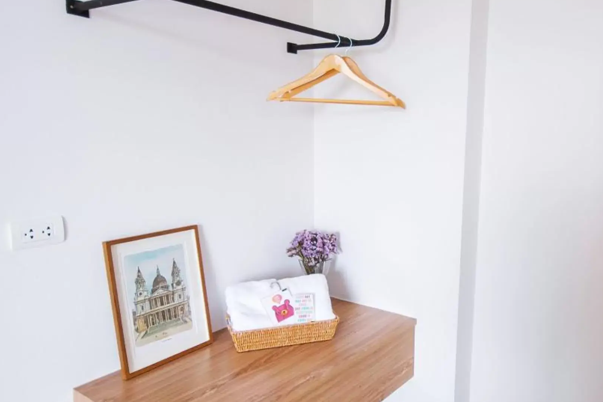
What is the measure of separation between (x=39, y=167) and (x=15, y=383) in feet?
1.90

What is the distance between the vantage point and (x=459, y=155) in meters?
1.66

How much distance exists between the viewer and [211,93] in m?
1.77

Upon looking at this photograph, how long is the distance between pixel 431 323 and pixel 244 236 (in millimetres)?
815

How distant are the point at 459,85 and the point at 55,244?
136cm

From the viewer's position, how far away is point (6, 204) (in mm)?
1371

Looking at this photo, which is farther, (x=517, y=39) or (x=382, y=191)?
(x=382, y=191)

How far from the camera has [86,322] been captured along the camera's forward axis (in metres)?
1.54

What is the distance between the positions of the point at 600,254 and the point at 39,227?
5.62 ft

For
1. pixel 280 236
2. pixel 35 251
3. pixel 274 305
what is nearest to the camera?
pixel 35 251

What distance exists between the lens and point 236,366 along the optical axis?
1597mm

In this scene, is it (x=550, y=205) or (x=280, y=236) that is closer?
(x=550, y=205)

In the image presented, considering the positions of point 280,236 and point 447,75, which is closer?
point 447,75

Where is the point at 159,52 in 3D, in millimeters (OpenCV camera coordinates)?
(-429, -470, 1616)

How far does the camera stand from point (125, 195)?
5.20ft

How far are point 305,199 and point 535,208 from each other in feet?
3.26

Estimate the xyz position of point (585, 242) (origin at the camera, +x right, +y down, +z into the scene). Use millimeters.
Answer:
(989, 144, 1500)

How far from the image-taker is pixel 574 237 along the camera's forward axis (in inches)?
60.0

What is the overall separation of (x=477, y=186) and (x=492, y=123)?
24 centimetres

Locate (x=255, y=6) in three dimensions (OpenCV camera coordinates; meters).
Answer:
(-0.16, -0.73, 1.86)

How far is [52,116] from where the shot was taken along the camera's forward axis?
56.4 inches

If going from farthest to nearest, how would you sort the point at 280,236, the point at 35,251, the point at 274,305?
the point at 280,236 → the point at 274,305 → the point at 35,251

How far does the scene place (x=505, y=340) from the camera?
1.75 m
